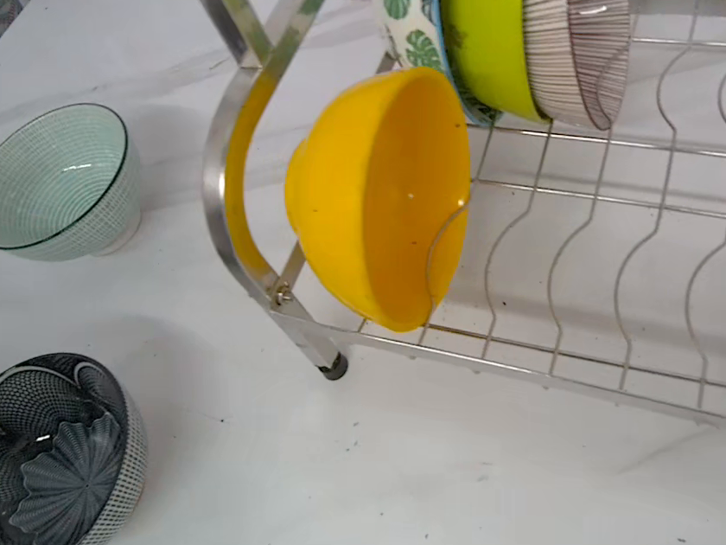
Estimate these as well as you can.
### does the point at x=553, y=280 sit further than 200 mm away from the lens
Yes

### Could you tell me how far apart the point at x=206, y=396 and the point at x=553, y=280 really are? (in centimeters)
22.3 cm

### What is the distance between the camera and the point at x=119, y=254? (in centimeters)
46.8 cm

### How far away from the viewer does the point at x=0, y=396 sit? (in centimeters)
36.2 cm

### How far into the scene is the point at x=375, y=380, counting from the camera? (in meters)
0.345 m

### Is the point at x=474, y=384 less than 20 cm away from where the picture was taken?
No

